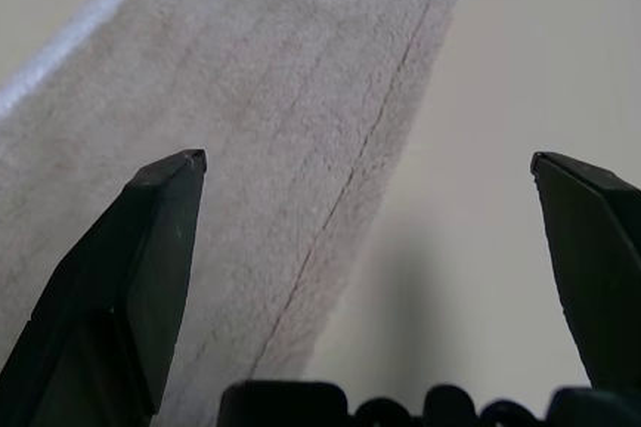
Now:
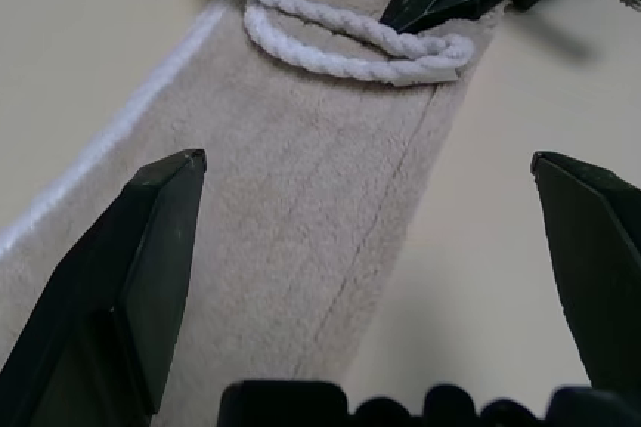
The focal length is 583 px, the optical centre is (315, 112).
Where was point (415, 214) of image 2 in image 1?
[416, 113]
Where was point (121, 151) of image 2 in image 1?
[104, 34]
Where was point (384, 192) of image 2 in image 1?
[386, 89]
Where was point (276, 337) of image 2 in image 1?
[278, 227]
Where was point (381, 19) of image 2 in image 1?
moved
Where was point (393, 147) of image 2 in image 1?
[395, 44]
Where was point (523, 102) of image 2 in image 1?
[523, 8]
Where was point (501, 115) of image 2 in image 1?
[501, 20]
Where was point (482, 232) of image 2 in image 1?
[481, 133]
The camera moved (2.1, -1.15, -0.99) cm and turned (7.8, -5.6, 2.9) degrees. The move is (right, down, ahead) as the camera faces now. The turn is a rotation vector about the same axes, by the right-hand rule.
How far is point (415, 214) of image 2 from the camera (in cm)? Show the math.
Match in image 1: (416, 113)
Lens distortion: small
Corrected for the turn = (416, 113) rotated by (-7.8, 5.6, -2.9) degrees = (479, 187)
Disparity in x = 479 − 415 = 64 px
Pixels from centre = 479 − 315 = 164 px
Depth = (focal length × move right − pixels from centre × move ahead) / disparity = (583 × 2.1 − 164 × (-0.99)) / 64 = (1224.3 − (-162.36)) / 64 = 1386.66 / 64 = 21.7 cm
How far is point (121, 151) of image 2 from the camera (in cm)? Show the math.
Match in image 1: (104, 34)
Lens distortion: small
Corrected for the turn = (104, 34) rotated by (-7.8, 5.6, -2.9) degrees = (166, 124)
Disparity in x = 166 − 121 = 45 px
Pixels from centre = 166 − 315 = -149 px
Depth = (focal length × move right − pixels from centre × move ahead) / disparity = (583 × 2.1 − (-149) × (-0.99)) / 45 = (1224.3 − 147.51) / 45 = 1076.79 / 45 = 23.9 cm
